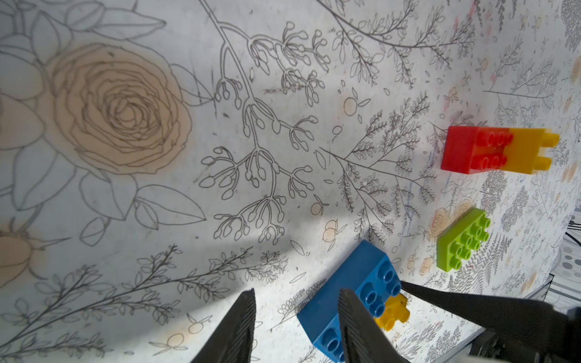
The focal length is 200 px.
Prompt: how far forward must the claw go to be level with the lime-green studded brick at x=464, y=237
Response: approx. 8.2 cm

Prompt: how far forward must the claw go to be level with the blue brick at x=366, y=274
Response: approx. 2.3 cm

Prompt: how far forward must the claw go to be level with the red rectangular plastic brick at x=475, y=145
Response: approx. 7.5 cm

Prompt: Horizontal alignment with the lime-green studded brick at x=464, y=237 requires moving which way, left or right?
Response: right

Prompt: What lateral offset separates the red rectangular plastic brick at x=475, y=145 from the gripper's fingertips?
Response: 12.6 cm right

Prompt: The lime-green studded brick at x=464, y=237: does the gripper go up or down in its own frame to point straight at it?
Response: down

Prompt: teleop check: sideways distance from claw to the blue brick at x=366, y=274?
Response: 4.2 cm right

